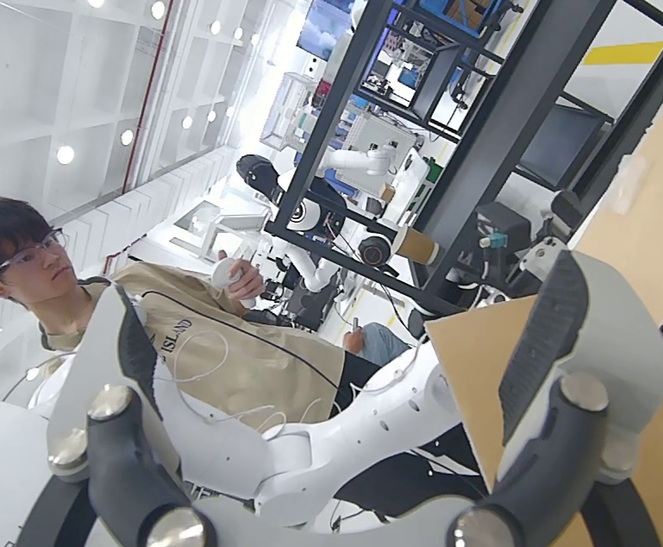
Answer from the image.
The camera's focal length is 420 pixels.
1. Estimate depth: the spot at pixel x=644, y=148.
12.7 inches
2. How far away from the viewer does the spot at pixel x=495, y=267 sit?
17.7 inches
3. Give the depth of the spot at pixel x=225, y=124 relative to the camera.
225.4 inches
